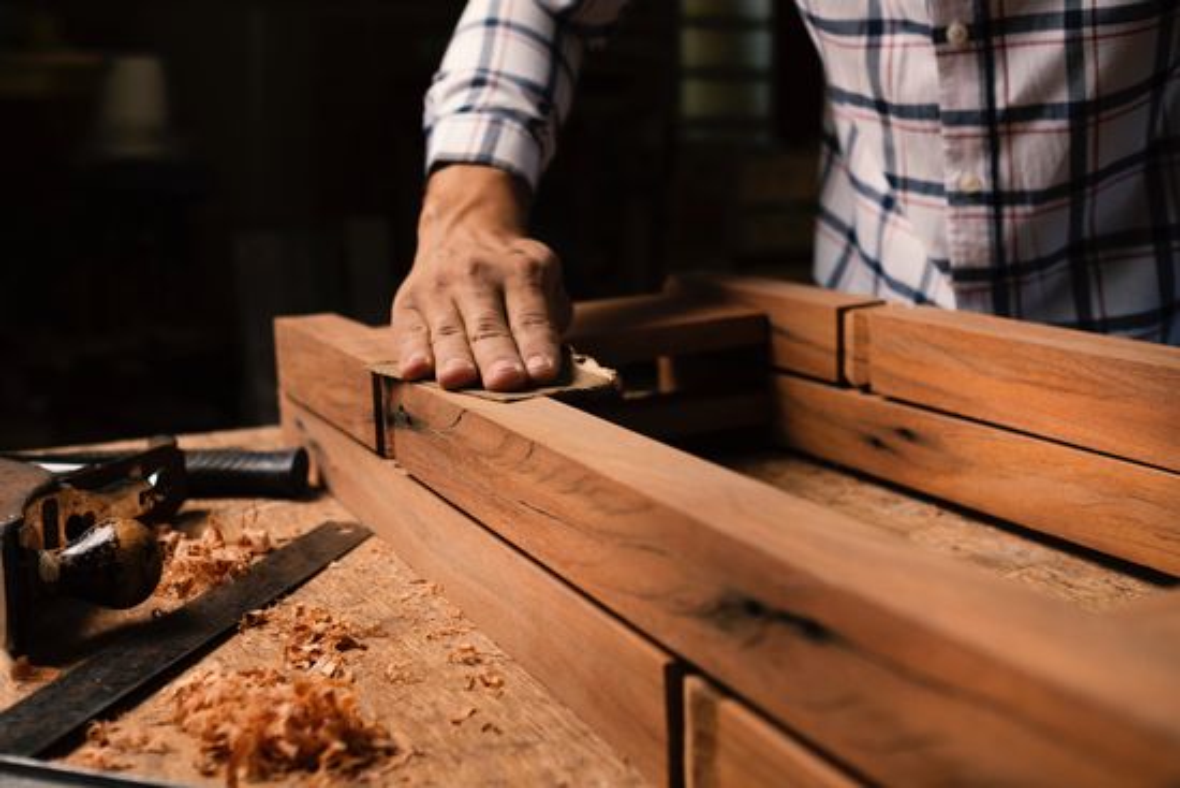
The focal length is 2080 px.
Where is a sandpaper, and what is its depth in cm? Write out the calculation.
Location: (565, 387)
Edge pixels: (374, 372), (618, 383)
Size in the image = sqrt((618 - 374)^2 + (383 - 372)^2) = 244 px
True size ≈ 13.5 cm
Distance = focal length * true size / size in the image = 2080 * 13.5 / 244 = 115.1 cm
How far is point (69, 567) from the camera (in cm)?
105.2
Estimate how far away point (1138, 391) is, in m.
1.099
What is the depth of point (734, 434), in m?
1.355
